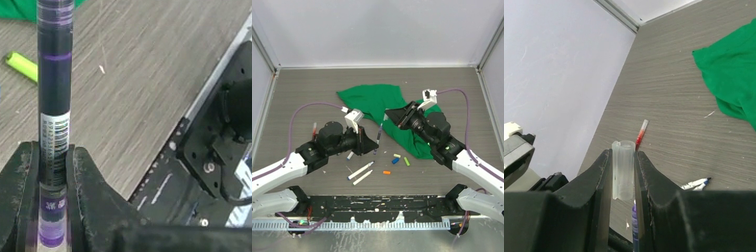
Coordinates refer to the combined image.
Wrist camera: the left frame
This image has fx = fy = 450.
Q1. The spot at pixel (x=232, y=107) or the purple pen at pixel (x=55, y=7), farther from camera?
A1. spot at pixel (x=232, y=107)

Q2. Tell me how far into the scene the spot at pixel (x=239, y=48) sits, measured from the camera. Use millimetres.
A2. 552

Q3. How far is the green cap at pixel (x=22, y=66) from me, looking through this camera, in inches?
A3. 13.2

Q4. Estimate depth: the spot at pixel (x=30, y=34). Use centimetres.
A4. 35.8

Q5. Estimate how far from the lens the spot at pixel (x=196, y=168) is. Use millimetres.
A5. 453

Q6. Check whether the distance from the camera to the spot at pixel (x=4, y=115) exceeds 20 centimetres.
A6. Yes

